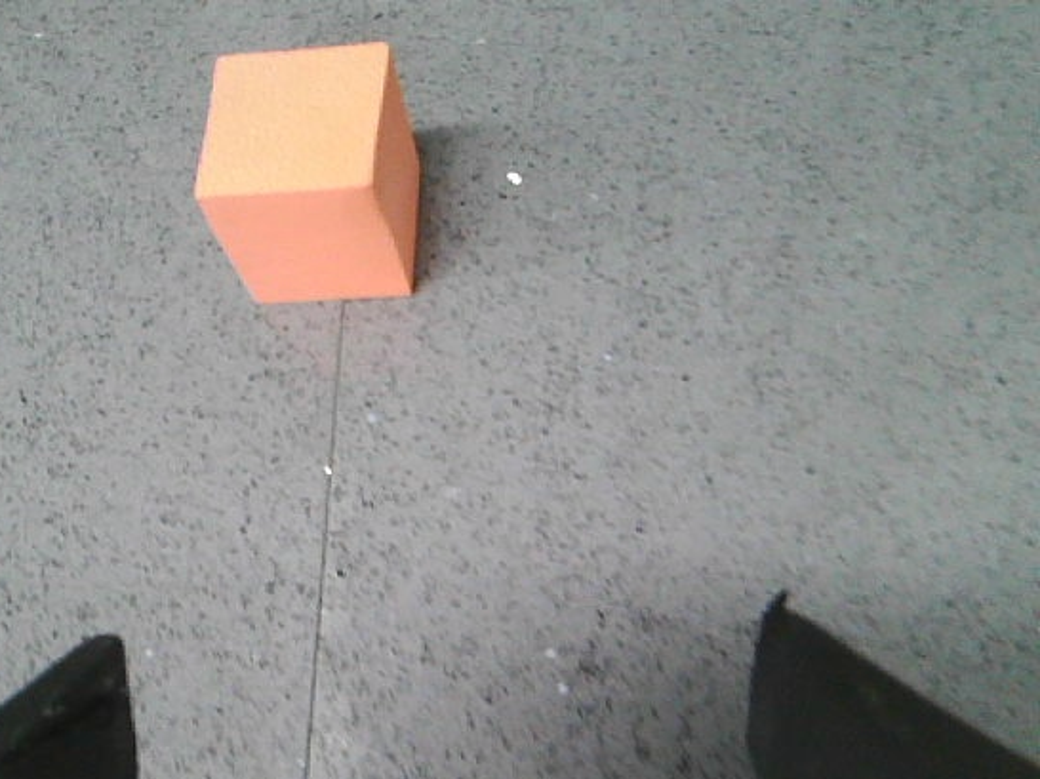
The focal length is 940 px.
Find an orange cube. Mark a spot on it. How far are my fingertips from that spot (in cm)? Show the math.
Where the fingertips would meet: at (448, 692), depth ≈ 11.7 cm
Orange cube: at (305, 191), depth ≈ 29.3 cm
Forward = object depth - fingertip depth = 29.3 - 11.7 = 17.6 cm
Right of the fingertips ≈ -4.0 cm
Down from the fingertips ≈ -10.8 cm
Distance = √(forward² + right² + down²) = √(17.6² + (-4.0)² + (-10.8)²) = 21.0 cm
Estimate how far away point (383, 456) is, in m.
0.318
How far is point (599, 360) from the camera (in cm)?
32.0
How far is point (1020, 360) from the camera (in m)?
0.298
